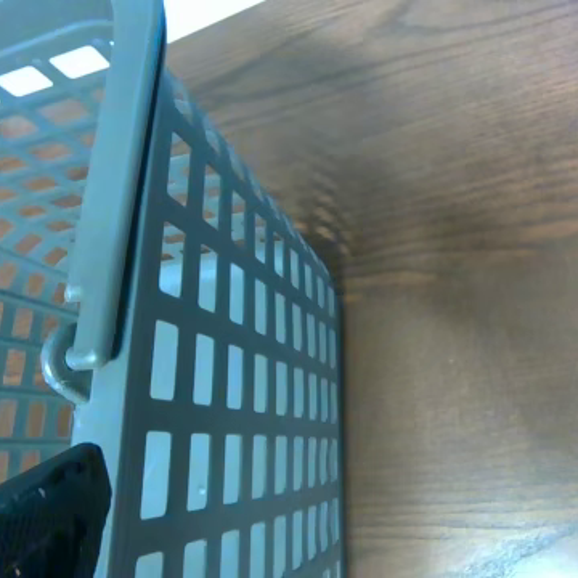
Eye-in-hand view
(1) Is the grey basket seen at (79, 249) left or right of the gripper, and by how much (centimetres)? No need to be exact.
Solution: Left by 7cm.
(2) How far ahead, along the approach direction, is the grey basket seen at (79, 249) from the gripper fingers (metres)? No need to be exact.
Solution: Around 0.05m.
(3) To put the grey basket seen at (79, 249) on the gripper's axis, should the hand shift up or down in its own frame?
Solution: Up.
